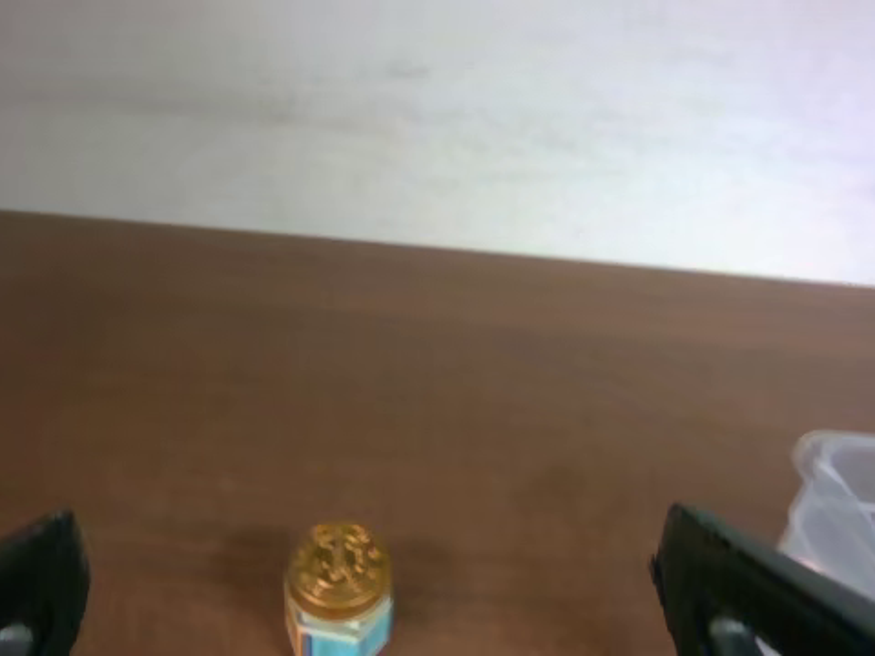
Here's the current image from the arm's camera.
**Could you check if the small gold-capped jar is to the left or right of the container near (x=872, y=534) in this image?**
Left.

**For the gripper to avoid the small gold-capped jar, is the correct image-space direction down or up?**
Up.

